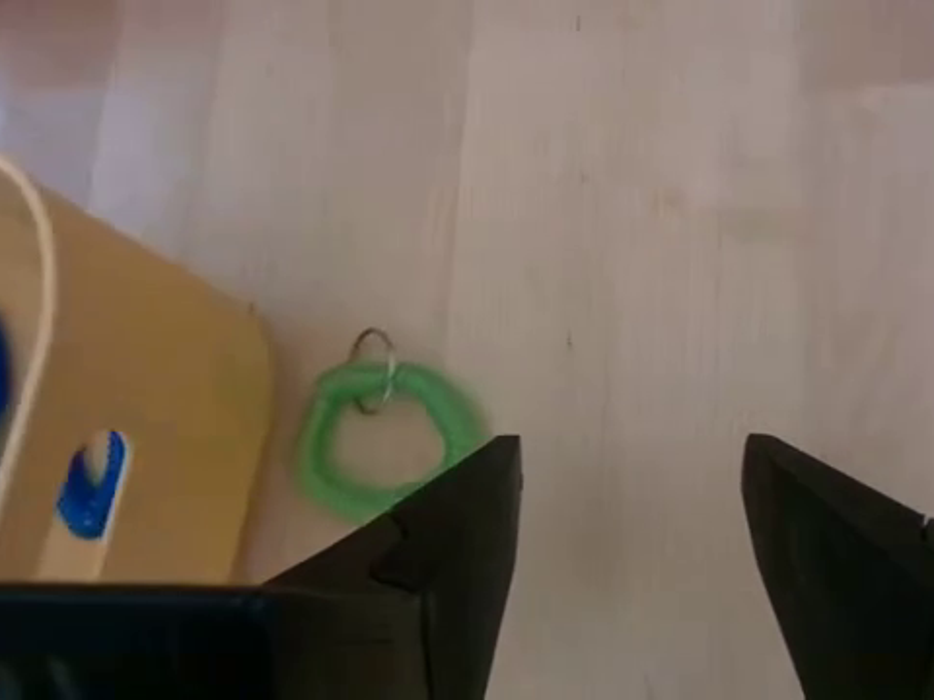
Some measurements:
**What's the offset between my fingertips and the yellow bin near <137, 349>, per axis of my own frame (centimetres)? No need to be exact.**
left by 10, then up by 1, then forward by 3

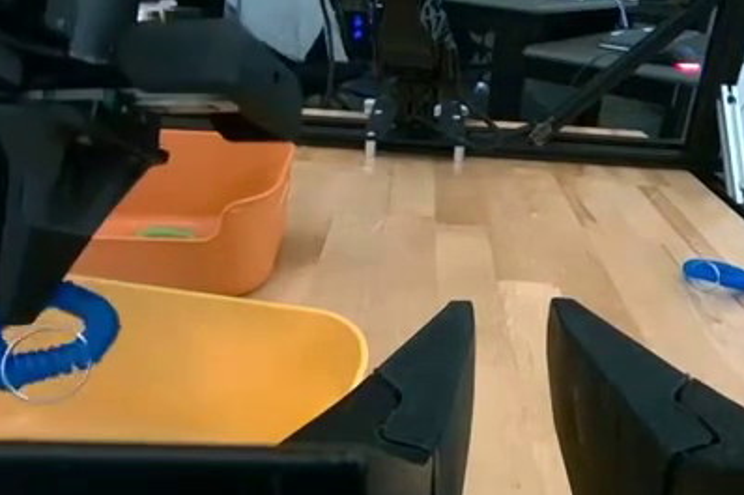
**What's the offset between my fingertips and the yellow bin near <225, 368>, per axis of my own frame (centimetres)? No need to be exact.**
left by 11, then down by 10, then forward by 14

